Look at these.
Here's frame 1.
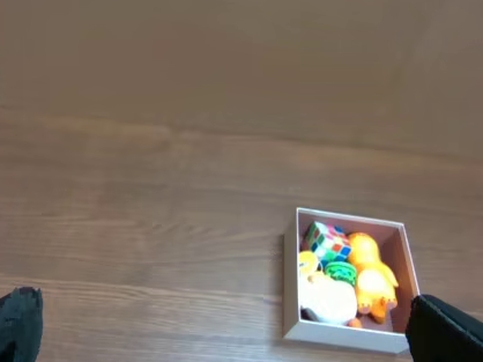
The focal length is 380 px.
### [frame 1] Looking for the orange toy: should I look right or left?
right

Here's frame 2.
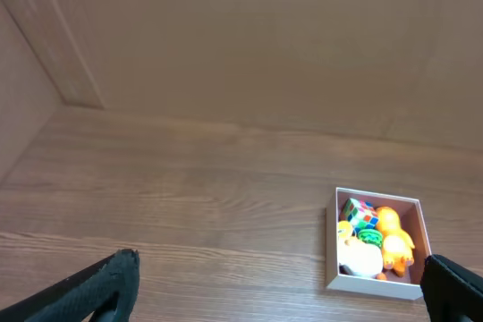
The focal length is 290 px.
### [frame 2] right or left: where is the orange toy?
right

